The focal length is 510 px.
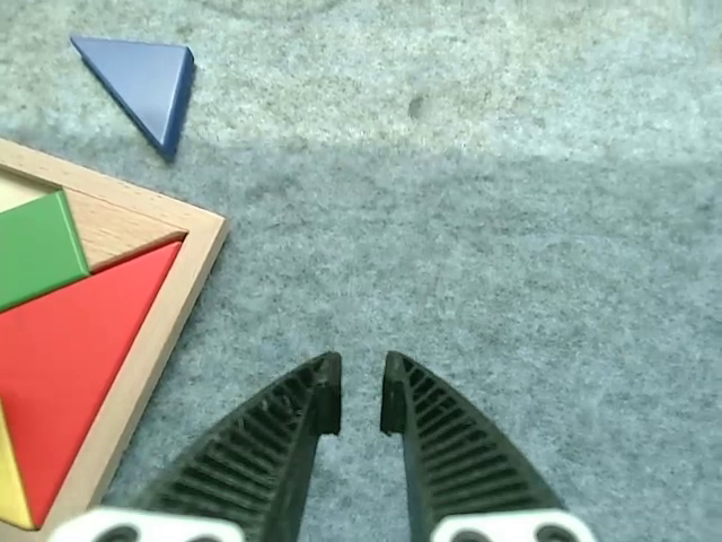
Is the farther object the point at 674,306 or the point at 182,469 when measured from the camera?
the point at 674,306

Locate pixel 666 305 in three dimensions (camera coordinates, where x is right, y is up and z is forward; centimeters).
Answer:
(10.4, -1.2, 18.3)

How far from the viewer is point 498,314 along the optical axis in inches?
7.06

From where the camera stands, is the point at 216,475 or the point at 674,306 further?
the point at 674,306

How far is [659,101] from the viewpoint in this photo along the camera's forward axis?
0.21 m

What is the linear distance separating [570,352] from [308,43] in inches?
6.31

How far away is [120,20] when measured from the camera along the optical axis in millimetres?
214

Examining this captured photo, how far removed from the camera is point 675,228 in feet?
0.63

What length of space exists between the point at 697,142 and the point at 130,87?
22.3 centimetres

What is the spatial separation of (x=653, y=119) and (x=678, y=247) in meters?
0.06

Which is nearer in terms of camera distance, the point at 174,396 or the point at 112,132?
the point at 174,396

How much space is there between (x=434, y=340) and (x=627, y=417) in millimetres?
68

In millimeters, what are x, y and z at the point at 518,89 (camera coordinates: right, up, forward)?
(59, 75, 210)

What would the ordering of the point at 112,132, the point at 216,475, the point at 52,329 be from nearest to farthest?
the point at 216,475
the point at 52,329
the point at 112,132

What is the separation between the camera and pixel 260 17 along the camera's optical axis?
0.713 feet

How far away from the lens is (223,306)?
17.7 cm

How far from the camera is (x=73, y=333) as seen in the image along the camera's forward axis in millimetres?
163

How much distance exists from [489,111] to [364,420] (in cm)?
13.0

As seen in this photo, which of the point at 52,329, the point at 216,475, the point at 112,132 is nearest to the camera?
the point at 216,475

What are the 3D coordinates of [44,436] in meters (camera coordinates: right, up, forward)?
(-0.100, -0.050, 0.154)

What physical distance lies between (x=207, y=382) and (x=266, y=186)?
0.07 m

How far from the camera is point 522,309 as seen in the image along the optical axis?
0.18 m

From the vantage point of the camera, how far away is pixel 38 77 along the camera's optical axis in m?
0.20
